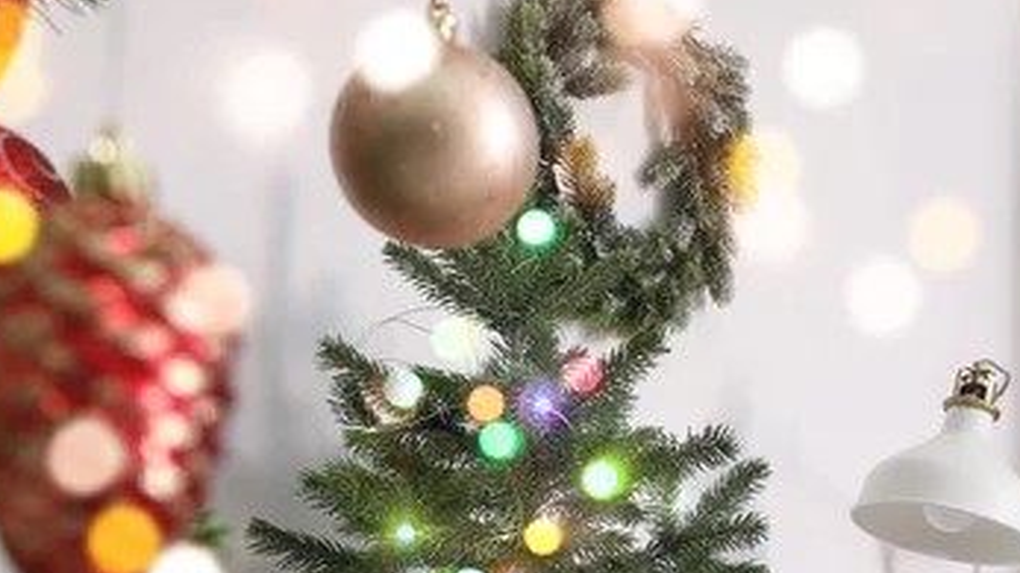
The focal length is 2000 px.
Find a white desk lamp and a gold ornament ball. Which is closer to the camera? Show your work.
White desk lamp: pixel (974, 533), depth: about 154.0 cm
Gold ornament ball: pixel (436, 151), depth: about 85.8 cm
Compare the depths: 85.8 < 154.0
Closer to the camera: gold ornament ball
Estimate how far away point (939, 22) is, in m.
1.76
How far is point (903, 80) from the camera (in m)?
1.71
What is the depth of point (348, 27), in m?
1.24
